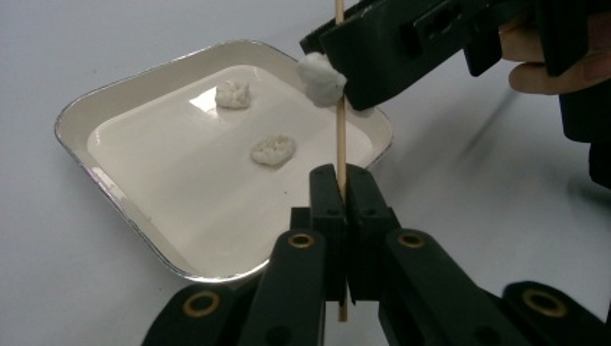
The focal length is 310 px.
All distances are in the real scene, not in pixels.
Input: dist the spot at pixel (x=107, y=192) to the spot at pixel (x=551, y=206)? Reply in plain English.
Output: approx 24.3 centimeters
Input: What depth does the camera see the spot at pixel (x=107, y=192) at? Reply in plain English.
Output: Its depth is about 14.1 centimeters.
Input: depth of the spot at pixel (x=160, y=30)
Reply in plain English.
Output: 27.4 centimeters, roughly.
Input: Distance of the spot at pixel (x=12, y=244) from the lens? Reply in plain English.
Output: The camera is 14.0 centimeters from the spot at pixel (x=12, y=244).
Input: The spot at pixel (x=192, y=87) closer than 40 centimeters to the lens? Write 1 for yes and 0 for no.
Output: 1
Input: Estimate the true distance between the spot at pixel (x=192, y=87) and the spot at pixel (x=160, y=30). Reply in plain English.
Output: Around 9.4 centimeters, point to point.
